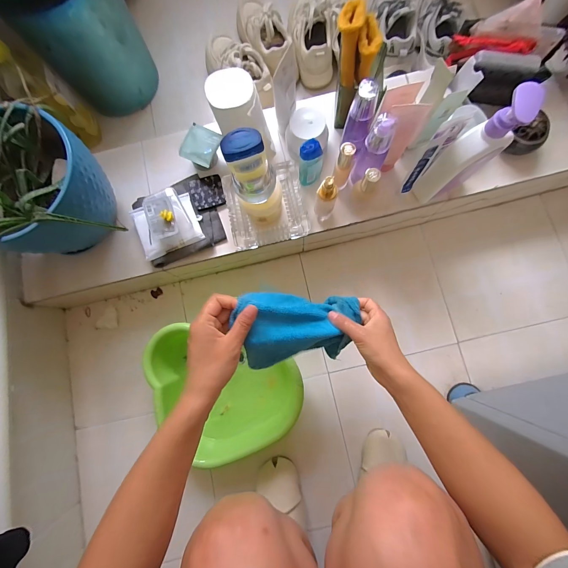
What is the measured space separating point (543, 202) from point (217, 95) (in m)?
0.717

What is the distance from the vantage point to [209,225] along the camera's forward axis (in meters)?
0.559

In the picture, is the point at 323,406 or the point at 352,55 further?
the point at 323,406

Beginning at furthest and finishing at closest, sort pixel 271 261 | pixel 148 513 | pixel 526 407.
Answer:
pixel 271 261, pixel 526 407, pixel 148 513

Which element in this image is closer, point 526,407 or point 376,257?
point 526,407

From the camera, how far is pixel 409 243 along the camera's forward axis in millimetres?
640

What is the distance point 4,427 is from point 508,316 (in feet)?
3.063

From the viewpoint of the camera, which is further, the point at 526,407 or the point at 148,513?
the point at 526,407

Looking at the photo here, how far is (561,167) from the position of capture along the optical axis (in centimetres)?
53.3

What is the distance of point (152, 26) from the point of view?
0.756 m

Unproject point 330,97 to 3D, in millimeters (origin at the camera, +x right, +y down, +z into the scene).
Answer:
(97, -390, 581)

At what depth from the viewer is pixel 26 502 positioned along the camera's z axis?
0.453 m

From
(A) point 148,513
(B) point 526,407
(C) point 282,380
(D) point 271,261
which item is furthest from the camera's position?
(D) point 271,261

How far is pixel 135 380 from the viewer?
62.7 centimetres

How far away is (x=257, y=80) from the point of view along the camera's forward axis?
62.3cm

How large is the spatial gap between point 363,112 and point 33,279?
0.693 meters

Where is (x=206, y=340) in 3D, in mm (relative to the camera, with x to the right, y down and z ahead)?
(-84, 60, 298)

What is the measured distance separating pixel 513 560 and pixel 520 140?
24.22 inches

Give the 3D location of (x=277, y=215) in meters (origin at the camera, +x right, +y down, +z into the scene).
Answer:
(-0.013, -0.131, 0.533)

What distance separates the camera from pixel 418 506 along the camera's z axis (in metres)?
0.234

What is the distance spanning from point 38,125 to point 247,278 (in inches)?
17.30

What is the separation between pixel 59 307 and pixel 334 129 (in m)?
0.718

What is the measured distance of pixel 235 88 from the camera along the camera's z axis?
0.469 meters
